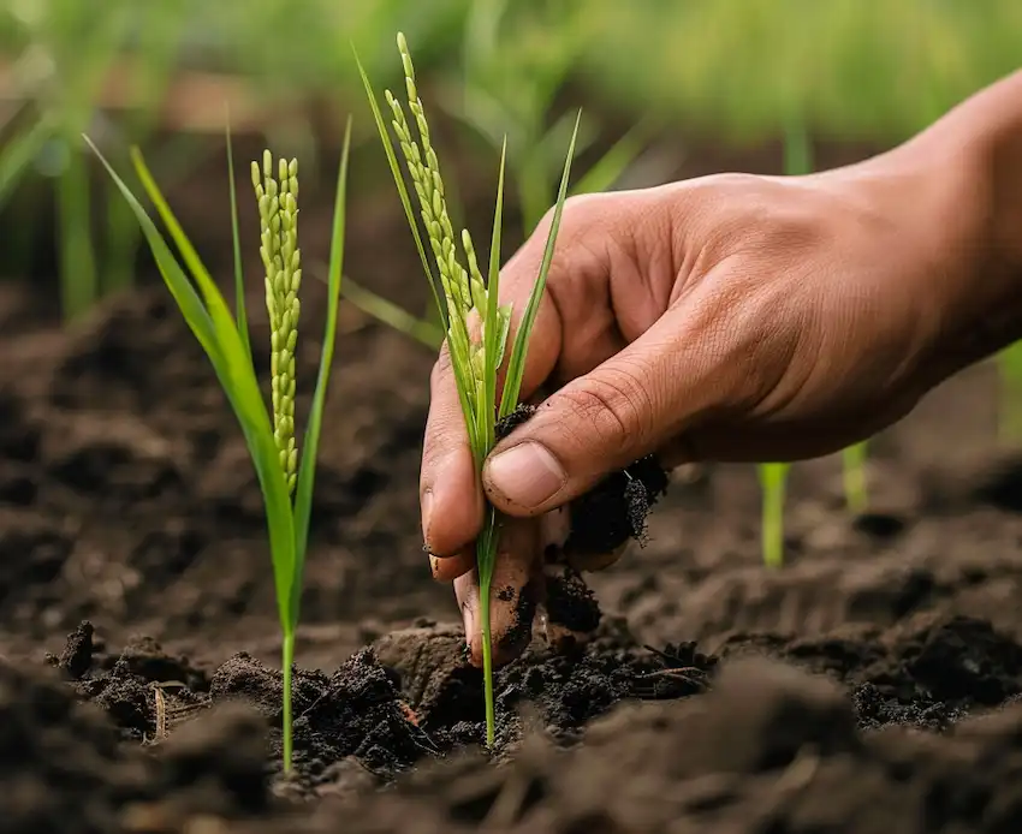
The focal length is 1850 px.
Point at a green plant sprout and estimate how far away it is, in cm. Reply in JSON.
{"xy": [467, 308], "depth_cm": 44.6}
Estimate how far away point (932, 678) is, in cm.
54.0
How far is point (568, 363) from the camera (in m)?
0.561
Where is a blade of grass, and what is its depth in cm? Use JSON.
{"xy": [231, 380], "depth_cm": 44.0}
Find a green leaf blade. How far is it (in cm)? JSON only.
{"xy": [324, 379], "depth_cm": 45.2}
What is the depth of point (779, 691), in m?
0.387
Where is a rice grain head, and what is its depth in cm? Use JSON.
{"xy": [280, 295], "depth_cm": 42.5}
